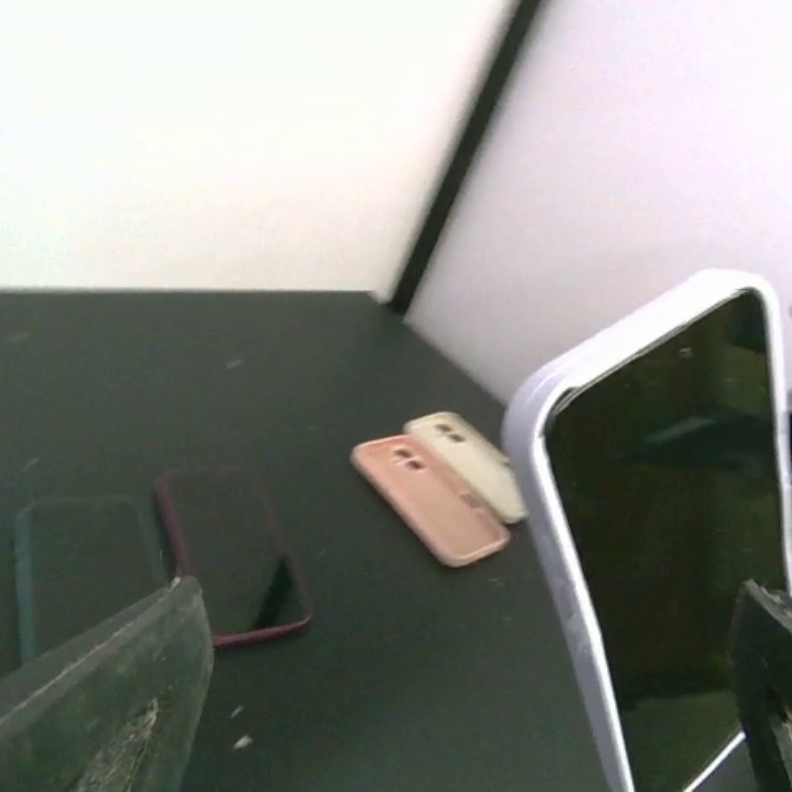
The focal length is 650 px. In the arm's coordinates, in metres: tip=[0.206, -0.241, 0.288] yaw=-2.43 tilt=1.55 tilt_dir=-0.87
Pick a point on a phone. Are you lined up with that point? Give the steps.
Phone: pixel (678, 528)
Spot straight below the gripper: below the picture
Error right in the picture ~ 0.059 m
Error up in the picture ~ 0.060 m
Picture right, in the arm's axes = (cos(yaw), sin(yaw)) = (cos(-2.43), sin(-2.43)) = (-0.757, -0.653)
Picture up, in the arm's axes = (-sin(yaw), cos(yaw)) = (0.653, -0.757)
Move = error right * picture right + error up * picture up = 0.059 * (-0.757, -0.653) + 0.060 * (0.653, -0.757) = (-0.005, -0.084) m
Target = tip + move = (0.206, -0.241) + (-0.005, -0.084) = (0.201, -0.325) m
Distance to move = sqrt((-0.005)**2 + (-0.084)**2) = 0.084 m
Lined up (within 0.02 m)? 0.084 >= 0.02, so no
